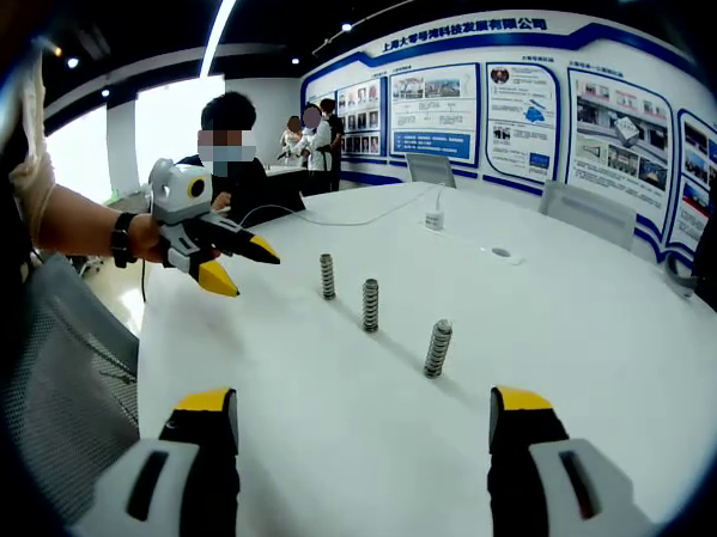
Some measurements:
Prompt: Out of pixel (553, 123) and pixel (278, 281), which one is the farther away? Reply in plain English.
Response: Of the pair pixel (553, 123) and pixel (278, 281), the one farther out is pixel (553, 123).

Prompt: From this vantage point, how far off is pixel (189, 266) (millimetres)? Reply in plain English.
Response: Looking through the camera, pixel (189, 266) is about 191 mm away.

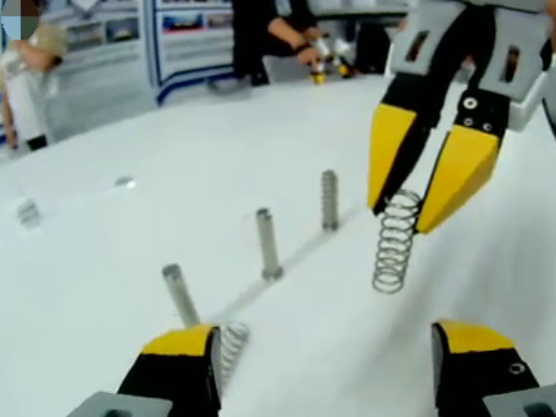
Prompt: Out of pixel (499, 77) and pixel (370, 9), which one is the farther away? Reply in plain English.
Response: Of the pair pixel (499, 77) and pixel (370, 9), the one farther out is pixel (370, 9).

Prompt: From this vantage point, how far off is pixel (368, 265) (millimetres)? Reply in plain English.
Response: Looking through the camera, pixel (368, 265) is about 246 mm away.

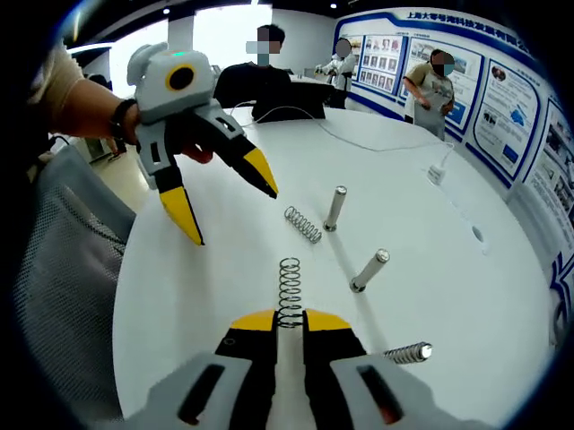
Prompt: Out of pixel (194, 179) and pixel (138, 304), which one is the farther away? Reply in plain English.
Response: Of the pair pixel (194, 179) and pixel (138, 304), the one farther out is pixel (194, 179).

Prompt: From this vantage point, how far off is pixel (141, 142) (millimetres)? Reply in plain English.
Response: Looking through the camera, pixel (141, 142) is about 117 mm away.

